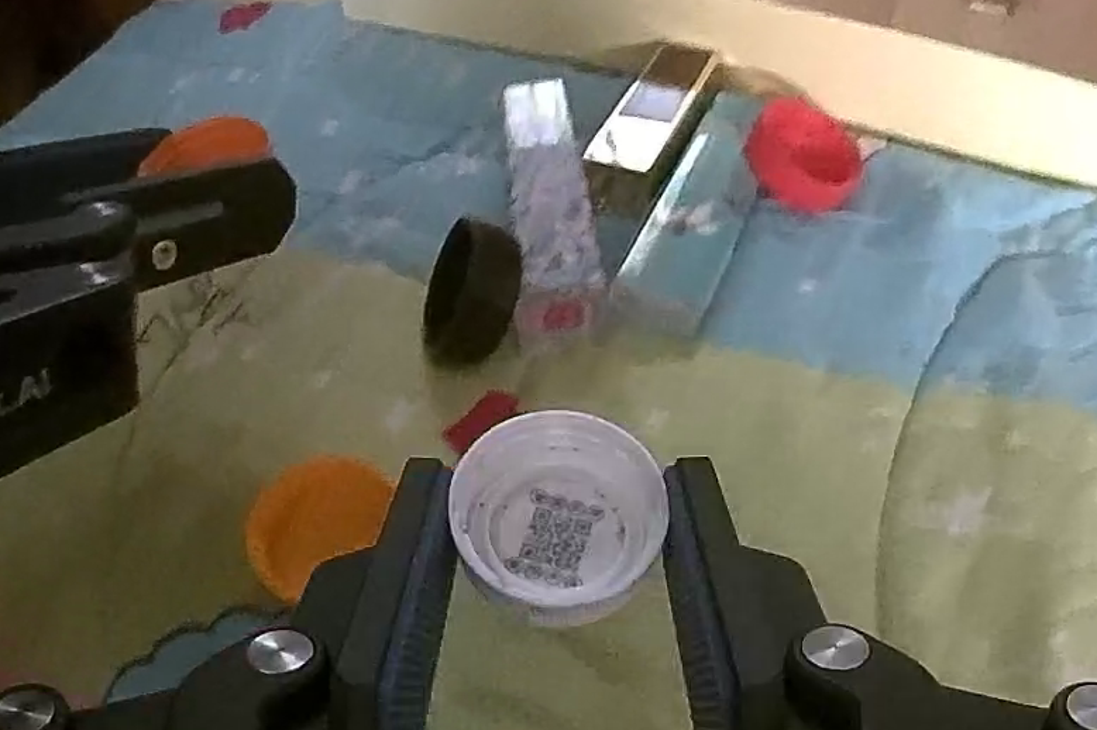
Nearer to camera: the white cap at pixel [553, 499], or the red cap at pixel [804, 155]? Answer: white cap
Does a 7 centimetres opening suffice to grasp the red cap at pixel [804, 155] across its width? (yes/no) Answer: Yes
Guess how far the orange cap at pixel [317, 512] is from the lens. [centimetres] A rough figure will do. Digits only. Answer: 15
